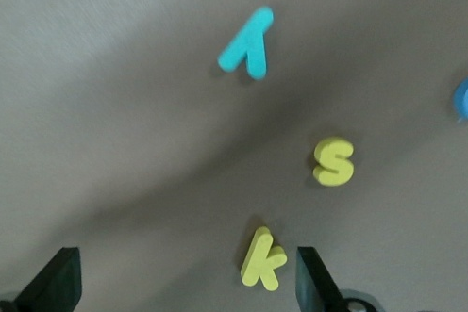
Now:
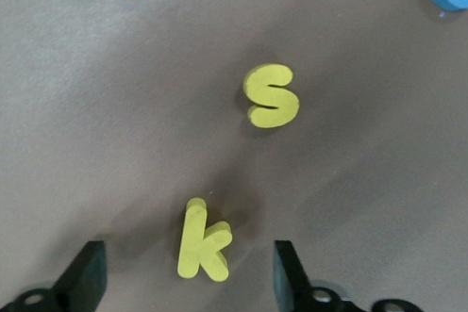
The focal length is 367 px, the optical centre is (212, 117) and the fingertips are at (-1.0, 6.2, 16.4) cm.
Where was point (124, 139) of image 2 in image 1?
[219, 178]
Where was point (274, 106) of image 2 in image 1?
[335, 171]
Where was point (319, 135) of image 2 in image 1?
[361, 194]
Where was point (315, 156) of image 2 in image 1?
[355, 208]
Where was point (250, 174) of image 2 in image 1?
[306, 215]
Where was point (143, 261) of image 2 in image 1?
[213, 269]
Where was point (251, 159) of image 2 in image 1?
[310, 205]
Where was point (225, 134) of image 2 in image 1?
[295, 184]
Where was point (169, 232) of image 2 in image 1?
[239, 249]
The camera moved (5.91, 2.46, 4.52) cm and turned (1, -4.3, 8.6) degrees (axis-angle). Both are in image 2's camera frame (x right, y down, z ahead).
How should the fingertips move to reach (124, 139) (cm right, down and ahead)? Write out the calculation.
Same point in image 1: (219, 178)
Lens distortion: small
With the camera's turn undone = (219, 178) rotated by (-1, 4.3, -8.6) degrees = (256, 181)
Shift in x = 256 - 124 = 132 px
Pixels from centre = 256 - 212 = 44 px
Depth = (focal length * move right - pixels from centre * move ahead) / shift = (367 * 5.91 - 44 * 4.52) / 132 = (2168.97 - 198.88) / 132 = 1970.09 / 132 = 14.9 cm
Right of the camera = (x - centre x) * depth / focal length = (124 - 212) * 14.9 / 367 = -3.6 cm
Down from the camera = (y - centre y) * depth / focal length = (139 - 117) * 14.9 / 367 = 0.9 cm
Offset = (right, down, depth) - fingertips = (-3.6, 0.9, 14.9) - (-1.0, 6.2, 16.4) = (-2.6, -5.3, -1.5) cm
Between the fingers? no
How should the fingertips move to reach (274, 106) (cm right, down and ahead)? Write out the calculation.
Same point in image 1: (335, 171)
Lens distortion: small
With the camera's turn undone = (335, 171) rotated by (-1, 4.3, -8.6) degrees = (374, 157)
Shift in x = 374 - 274 = 100 px
Pixels from centre = 374 - 212 = 162 px
Depth = (focal length * move right - pixels from centre * move ahead) / shift = (367 * 5.91 - 162 * 4.52) / 100 = (2168.97 - 732.24) / 100 = 1436.73 / 100 = 14.4 cm
Right of the camera = (x - centre x) * depth / focal length = (274 - 212) * 14.4 / 367 = 2.4 cm
Down from the camera = (y - centre y) * depth / focal length = (106 - 117) * 14.4 / 367 = -0.4 cm
Offset = (right, down, depth) - fingertips = (2.4, -0.4, 14.4) - (-1.0, 6.2, 16.4) = (3.4, -6.6, -2.0) cm
Between the fingers? no
